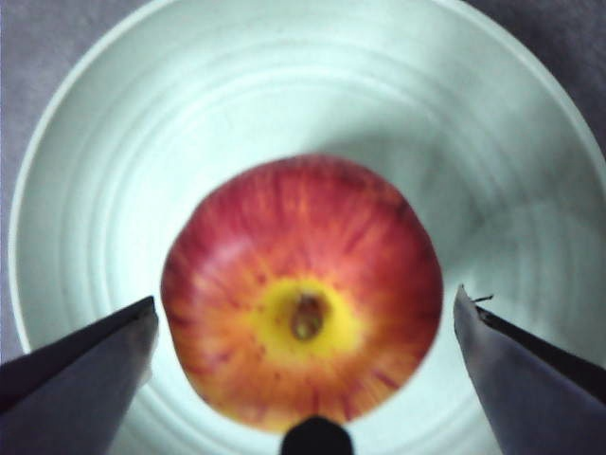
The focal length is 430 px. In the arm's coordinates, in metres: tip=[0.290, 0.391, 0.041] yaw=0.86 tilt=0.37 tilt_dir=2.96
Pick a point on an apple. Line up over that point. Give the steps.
Apple: pixel (300, 313)
Spot straight below the gripper: (310, 308)
Error right in the image ~ 0.006 m (measured in the arm's xy plane; from this camera angle, the point appears left of the landing spot)
Error up in the image ~ 0.009 m
Image right, in the arm's axes = (cos(yaw), sin(yaw)) = (cos(0.86), sin(0.86)) = (0.652, 0.758)
Image up, in the arm's axes = (-sin(yaw), cos(yaw)) = (-0.758, 0.652)
Move = error right * image right + error up * image up = 0.006 * (0.652, 0.758) + 0.009 * (-0.758, 0.652) = (-0.003, 0.010) m
Goal = tip + move = (0.290, 0.391) + (-0.003, 0.010) = (0.287, 0.401) m
Length of the move = sqrt((-0.003)**2 + 0.010**2) = 0.010 m
Lined up before the move (within 0.02 m)? 0.010 < 0.02, so yes
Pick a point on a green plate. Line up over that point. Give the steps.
Green plate: pixel (115, 141)
Spot straight below the gripper: (310, 308)
Error right in the image ~ -0.072 m
Error up in the image ~ 0.054 m
Image right, in the arm's axes = (cos(yaw), sin(yaw)) = (cos(0.86), sin(0.86)) = (0.652, 0.758)
Image up, in the arm's axes = (-sin(yaw), cos(yaw)) = (-0.758, 0.652)
Move = error right * image right + error up * image up = -0.072 * (0.652, 0.758) + 0.054 * (-0.758, 0.652) = (-0.088, -0.019) m
Goal = tip + move = (0.290, 0.391) + (-0.088, -0.019) = (0.202, 0.372) m
Length of the move = sqrt((-0.088)**2 + (-0.019)**2) = 0.090 m
Lined up before the move (within 0.02 m)? 0.090 >= 0.02, so no
